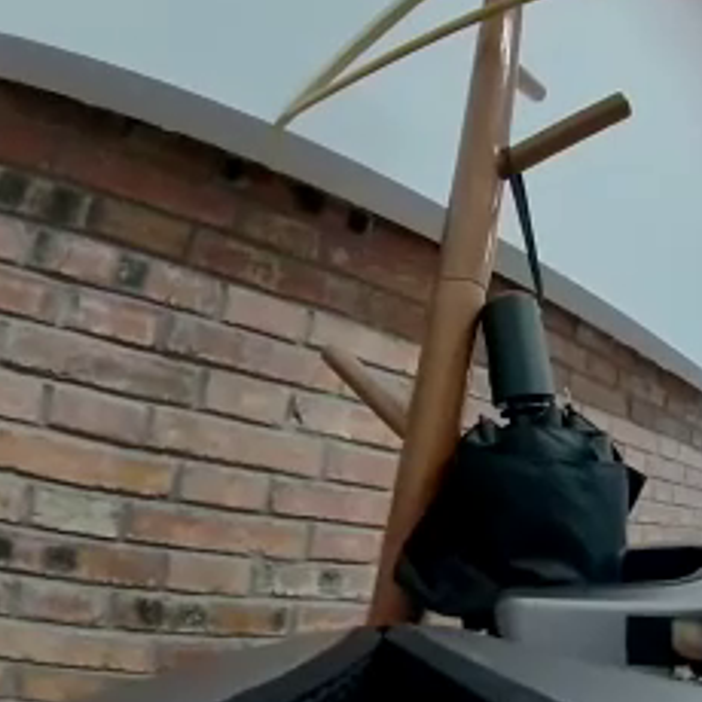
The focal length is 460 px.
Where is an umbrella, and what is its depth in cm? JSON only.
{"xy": [523, 502], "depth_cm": 20.1}
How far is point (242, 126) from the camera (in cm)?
44.8
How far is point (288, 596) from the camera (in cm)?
61.4
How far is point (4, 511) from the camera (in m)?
0.44
